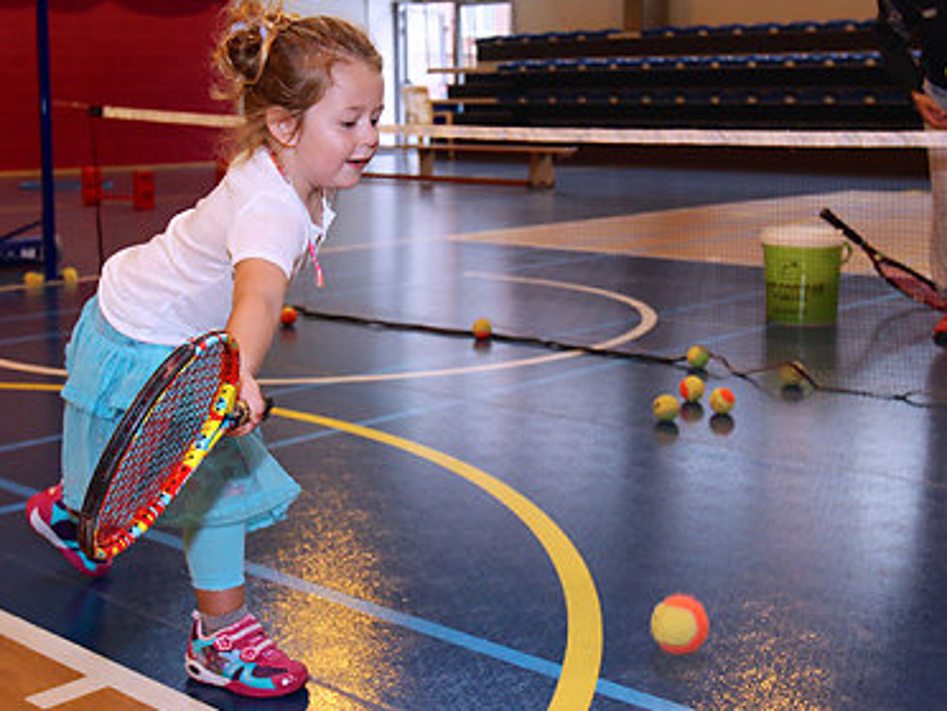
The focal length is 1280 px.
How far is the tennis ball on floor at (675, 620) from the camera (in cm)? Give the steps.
Edge pixels: (679, 593), (679, 655)
Real size ≈ 12.0 cm
Size in the image = 655 - 593 = 62 px
Depth = focal length · real size / size in the image = 1280 · 12.0 / 62 = 247.7 cm
